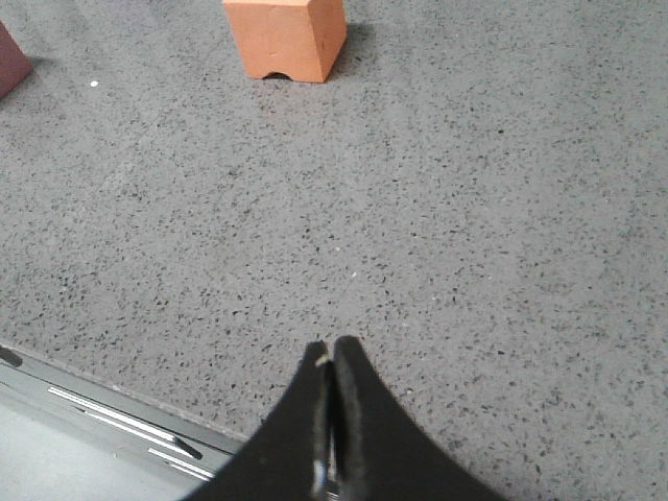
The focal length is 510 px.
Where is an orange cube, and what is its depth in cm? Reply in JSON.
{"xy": [293, 39], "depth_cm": 34.9}
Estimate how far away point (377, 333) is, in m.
0.248
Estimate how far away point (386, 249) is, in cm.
27.7
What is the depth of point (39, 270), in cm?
30.6
